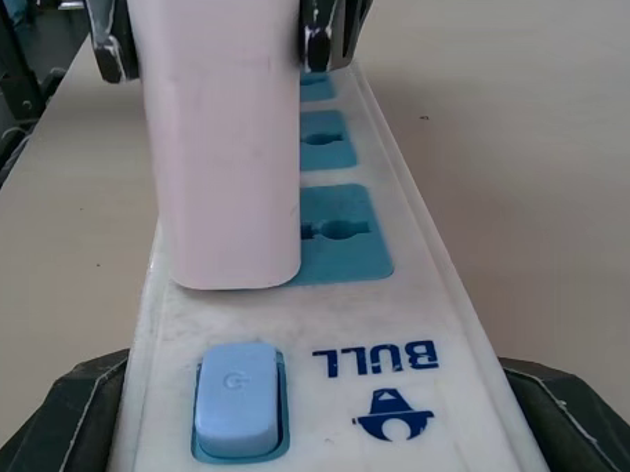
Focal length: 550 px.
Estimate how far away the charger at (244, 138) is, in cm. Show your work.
Actual span ≈ 2.1 cm
Edges: (149, 138), (298, 138)
Span in pixels = 298 - 149 = 149 px
Distance from the camera = focal length · actual span / span in pixels = 550 · 2.1 / 149 = 7.8 cm
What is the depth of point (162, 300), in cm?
9.0
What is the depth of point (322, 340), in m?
0.082
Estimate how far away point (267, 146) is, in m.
0.075
